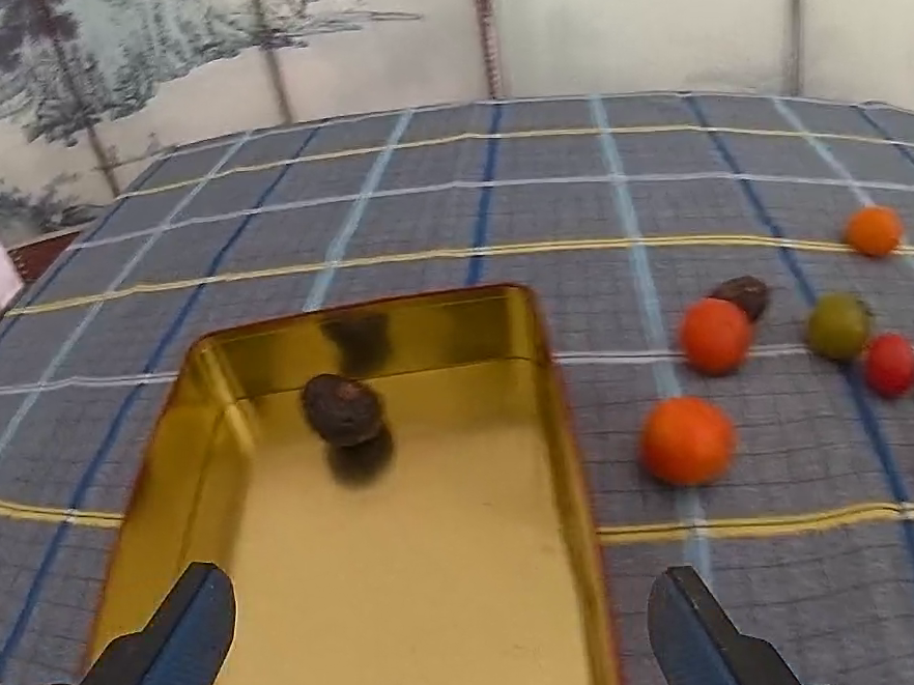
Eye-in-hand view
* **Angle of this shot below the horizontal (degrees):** 39
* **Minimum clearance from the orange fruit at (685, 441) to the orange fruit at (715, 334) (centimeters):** 4.7
